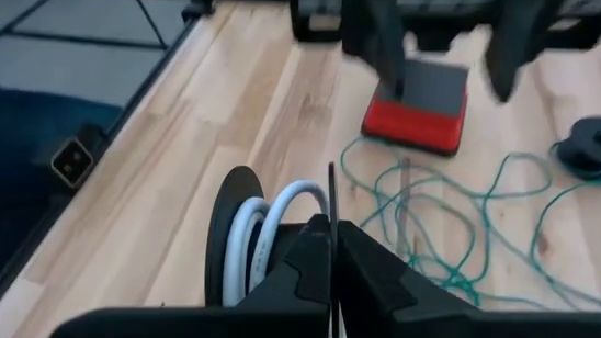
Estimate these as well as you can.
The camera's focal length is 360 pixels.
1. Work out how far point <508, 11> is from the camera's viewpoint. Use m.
0.171
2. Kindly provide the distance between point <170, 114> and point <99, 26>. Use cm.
203.4
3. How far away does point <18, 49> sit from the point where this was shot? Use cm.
198.3
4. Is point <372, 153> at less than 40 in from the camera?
yes
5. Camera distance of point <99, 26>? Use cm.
207.3
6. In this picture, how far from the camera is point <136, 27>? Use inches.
80.3
